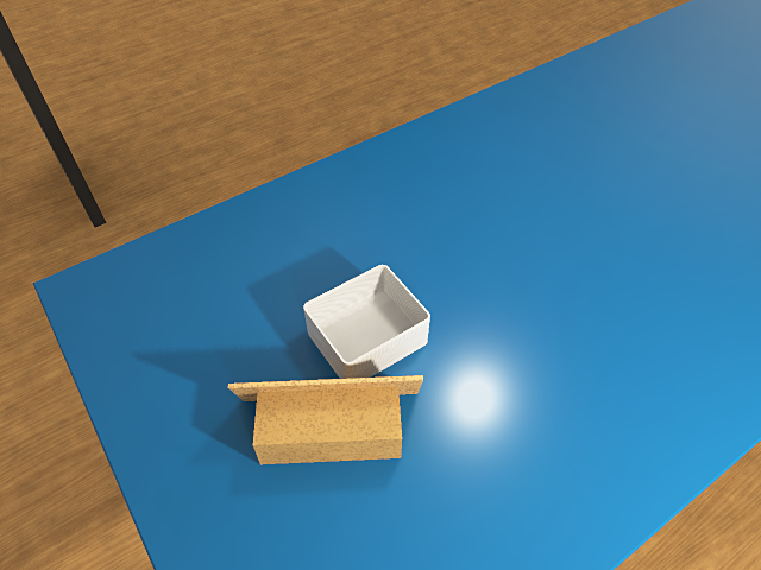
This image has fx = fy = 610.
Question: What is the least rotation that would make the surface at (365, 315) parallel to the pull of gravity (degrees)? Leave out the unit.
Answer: 90

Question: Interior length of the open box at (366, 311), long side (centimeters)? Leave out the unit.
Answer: 10.0

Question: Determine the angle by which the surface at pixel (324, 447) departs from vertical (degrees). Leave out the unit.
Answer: 2

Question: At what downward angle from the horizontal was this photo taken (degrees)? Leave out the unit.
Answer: 51

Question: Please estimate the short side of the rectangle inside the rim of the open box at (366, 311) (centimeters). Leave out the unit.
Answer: 8.4

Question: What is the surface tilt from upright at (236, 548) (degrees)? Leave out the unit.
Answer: 90

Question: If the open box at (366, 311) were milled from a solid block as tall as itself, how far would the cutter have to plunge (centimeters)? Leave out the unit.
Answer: 4.5

